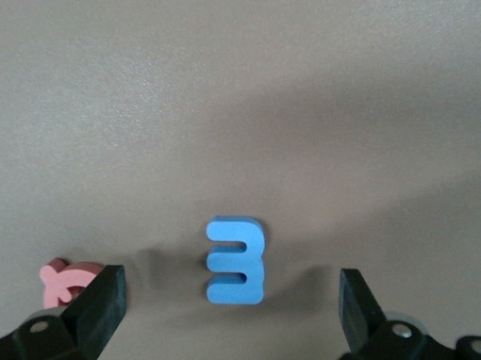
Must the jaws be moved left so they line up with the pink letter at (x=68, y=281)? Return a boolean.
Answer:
true
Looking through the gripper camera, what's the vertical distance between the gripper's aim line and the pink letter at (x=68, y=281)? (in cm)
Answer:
0.5 centimeters up
